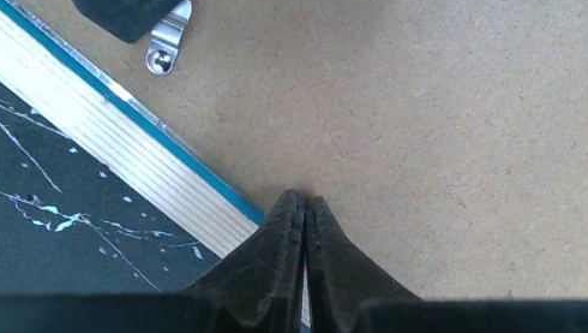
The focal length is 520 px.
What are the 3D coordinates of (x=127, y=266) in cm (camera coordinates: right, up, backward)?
(-5.3, -3.2, -17.0)

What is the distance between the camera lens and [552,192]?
0.153 m

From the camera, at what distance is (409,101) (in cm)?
14.4

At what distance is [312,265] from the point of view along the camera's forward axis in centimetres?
9.6

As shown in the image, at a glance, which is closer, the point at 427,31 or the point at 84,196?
the point at 427,31

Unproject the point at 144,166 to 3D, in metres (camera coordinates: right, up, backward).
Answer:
(-0.042, 0.000, -0.147)

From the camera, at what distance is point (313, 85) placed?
0.467 ft

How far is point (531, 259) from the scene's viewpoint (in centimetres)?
16.0

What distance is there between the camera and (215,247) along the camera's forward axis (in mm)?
155

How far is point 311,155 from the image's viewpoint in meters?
0.149

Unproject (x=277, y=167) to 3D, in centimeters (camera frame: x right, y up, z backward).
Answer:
(-0.4, 0.0, -15.0)

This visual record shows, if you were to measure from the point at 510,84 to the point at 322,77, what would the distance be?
0.053 m

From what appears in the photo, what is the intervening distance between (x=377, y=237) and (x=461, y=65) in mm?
56

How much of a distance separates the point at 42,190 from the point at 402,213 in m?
0.110

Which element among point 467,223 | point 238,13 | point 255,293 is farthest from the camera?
point 467,223

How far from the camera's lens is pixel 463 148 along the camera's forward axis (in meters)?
0.149

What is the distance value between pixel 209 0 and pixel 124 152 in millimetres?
48

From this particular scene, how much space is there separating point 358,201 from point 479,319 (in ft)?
0.396

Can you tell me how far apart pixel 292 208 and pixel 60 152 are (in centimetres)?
7.7

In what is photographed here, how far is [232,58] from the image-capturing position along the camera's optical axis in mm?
139

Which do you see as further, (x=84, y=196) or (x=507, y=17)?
(x=84, y=196)

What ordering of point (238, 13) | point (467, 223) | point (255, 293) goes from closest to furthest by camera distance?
point (255, 293) → point (238, 13) → point (467, 223)

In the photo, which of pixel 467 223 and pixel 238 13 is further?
pixel 467 223
